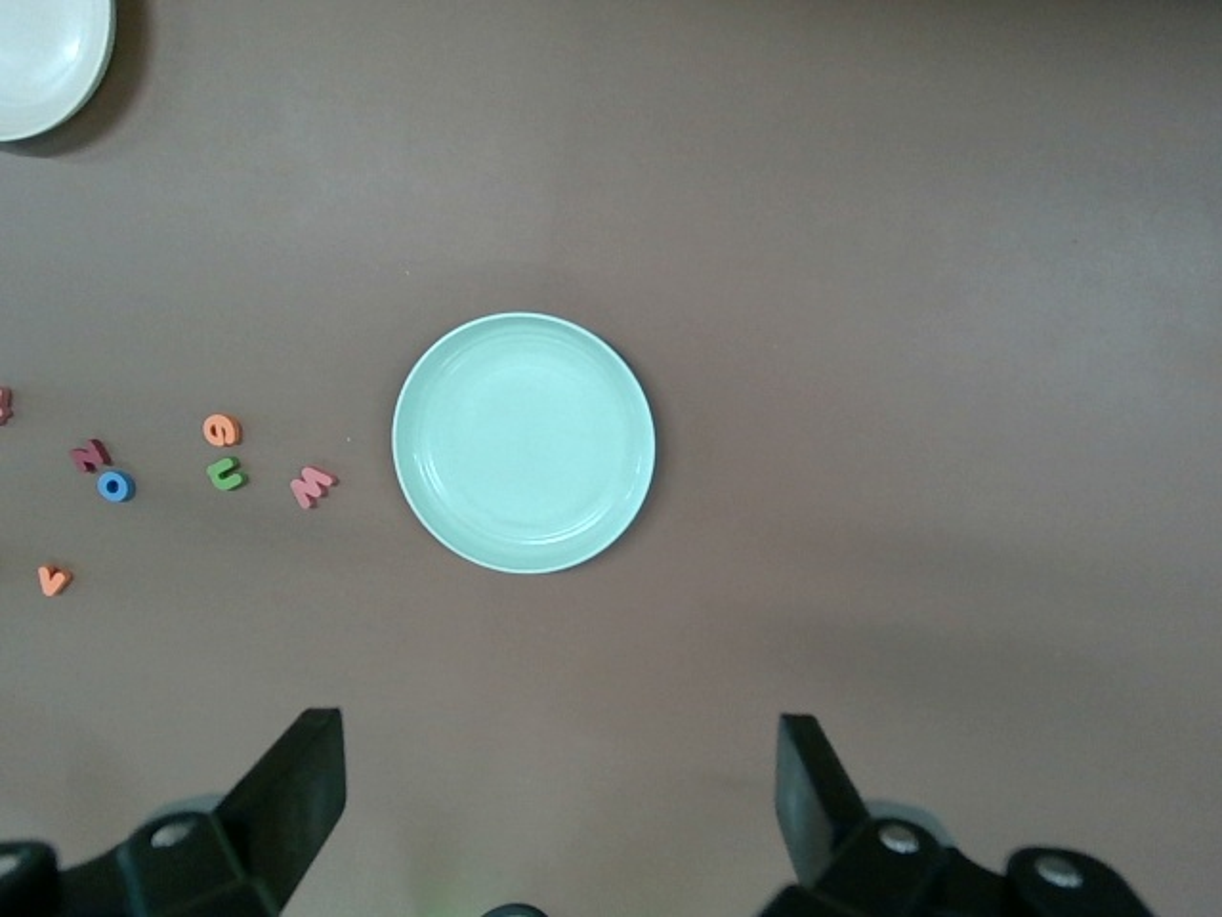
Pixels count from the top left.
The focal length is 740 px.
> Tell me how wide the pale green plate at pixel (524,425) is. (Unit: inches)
8 in or so.
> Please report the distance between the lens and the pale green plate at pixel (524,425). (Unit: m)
Close to 0.57 m.
